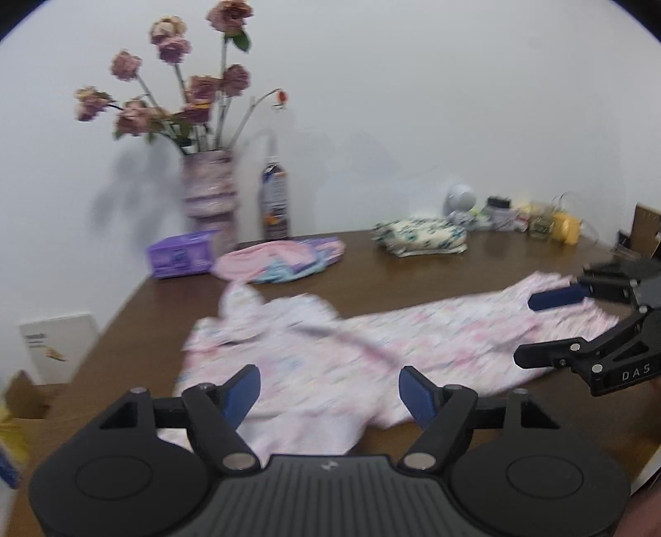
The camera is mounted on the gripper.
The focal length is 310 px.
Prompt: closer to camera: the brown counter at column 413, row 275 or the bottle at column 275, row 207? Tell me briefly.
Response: It looks like the brown counter is nearer.

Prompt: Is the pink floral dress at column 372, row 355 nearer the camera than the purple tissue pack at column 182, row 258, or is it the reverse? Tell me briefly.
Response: The pink floral dress.

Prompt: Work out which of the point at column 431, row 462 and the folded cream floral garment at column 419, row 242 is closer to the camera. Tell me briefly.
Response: The point at column 431, row 462 is nearer the lens.

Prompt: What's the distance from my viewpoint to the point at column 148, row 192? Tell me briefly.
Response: It's about 26.9 inches away.

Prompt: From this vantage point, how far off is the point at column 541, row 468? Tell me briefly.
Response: 1.8 inches, roughly.

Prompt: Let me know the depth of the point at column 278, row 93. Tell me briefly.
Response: I'd estimate 22.4 inches.

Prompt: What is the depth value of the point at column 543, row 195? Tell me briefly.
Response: The depth is 36.0 inches.

